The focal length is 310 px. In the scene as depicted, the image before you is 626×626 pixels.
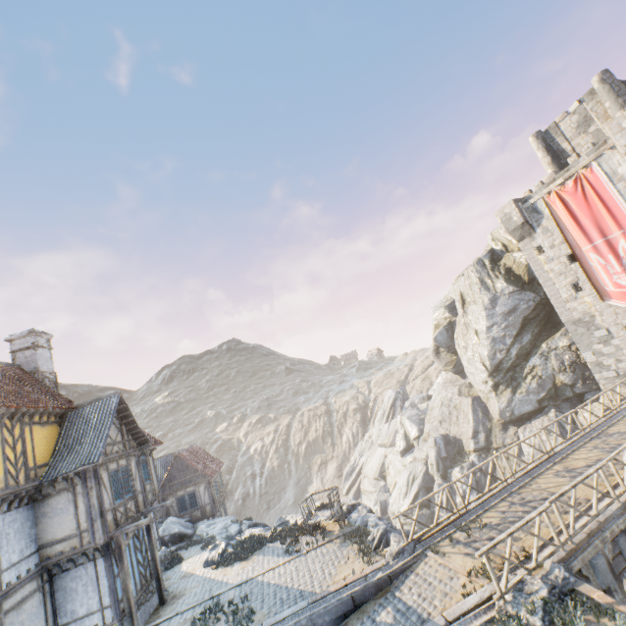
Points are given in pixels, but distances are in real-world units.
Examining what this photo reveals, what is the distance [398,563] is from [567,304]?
66.3 feet

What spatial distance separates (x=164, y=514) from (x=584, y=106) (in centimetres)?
4507

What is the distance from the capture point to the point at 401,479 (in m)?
34.6

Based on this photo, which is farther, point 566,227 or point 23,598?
point 566,227

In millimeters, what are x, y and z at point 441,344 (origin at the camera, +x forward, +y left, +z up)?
(36422, -14888, -3740)

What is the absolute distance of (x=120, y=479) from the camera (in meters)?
14.8

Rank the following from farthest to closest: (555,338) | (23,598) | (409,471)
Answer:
(409,471) → (555,338) → (23,598)

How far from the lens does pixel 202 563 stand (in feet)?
56.8

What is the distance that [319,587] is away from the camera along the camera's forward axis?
11622 millimetres

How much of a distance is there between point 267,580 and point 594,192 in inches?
1063

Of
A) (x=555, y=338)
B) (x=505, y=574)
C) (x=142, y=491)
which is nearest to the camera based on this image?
(x=505, y=574)

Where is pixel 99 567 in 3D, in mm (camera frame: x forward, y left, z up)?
(12706, 8630, -10322)

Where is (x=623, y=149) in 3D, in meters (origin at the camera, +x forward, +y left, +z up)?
(17.04, -16.87, 8.85)

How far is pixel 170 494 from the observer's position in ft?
88.7

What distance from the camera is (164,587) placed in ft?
49.0

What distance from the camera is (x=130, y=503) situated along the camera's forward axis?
15028mm

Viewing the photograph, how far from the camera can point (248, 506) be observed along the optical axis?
48.1 m

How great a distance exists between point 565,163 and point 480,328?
46.8ft

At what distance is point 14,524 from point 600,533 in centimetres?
1976

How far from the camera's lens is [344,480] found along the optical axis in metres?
46.3

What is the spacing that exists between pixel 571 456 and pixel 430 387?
137 feet

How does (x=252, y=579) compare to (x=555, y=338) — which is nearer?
(x=252, y=579)

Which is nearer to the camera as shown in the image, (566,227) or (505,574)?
(505,574)
